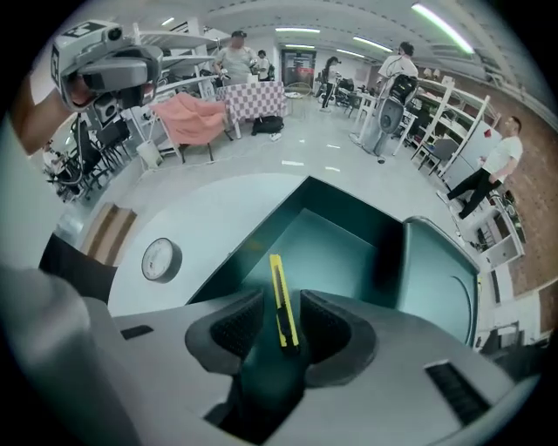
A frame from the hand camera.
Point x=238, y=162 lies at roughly 192 cm from the camera.
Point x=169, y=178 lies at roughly 178 cm from the camera.
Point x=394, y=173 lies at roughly 194 cm from the camera.
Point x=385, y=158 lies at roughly 225 cm from the camera.
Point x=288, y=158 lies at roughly 198 cm from the camera.
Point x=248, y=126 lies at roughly 279 cm from the camera.
